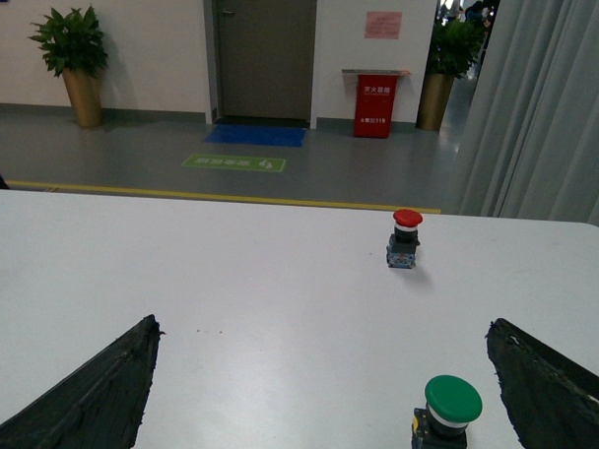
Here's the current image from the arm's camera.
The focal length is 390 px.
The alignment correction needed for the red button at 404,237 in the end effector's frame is 5.7 in right and 7.1 in down.
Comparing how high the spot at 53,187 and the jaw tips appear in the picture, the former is higher.
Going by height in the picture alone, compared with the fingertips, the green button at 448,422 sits lower.
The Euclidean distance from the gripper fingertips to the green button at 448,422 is 8.4 in.
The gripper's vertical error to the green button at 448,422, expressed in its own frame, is 6.5 in down.
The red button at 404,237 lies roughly 17.1 in from the fingertips.
